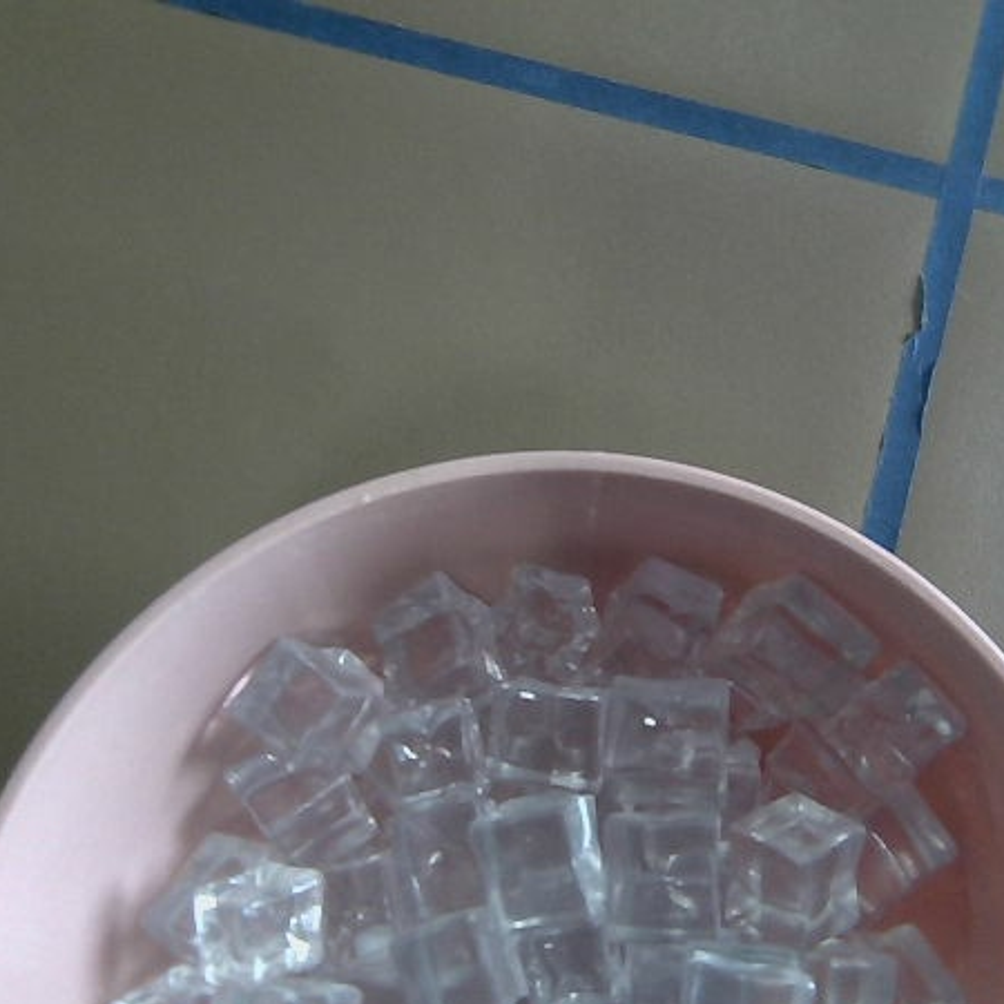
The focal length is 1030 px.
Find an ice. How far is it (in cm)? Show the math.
Pixel: (795, 848)
Edges: (727, 864), (854, 874)
Apparent span = sqrt((854 - 727)^2 + (874 - 864)^2) = 127 px
Physical span ≈ 2.7 cm
Depth = focal length * physical span / apparent span = 1030 * 2.7 / 127 = 21.9 cm
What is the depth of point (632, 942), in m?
0.204
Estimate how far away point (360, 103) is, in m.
0.287
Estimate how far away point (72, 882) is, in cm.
19.0
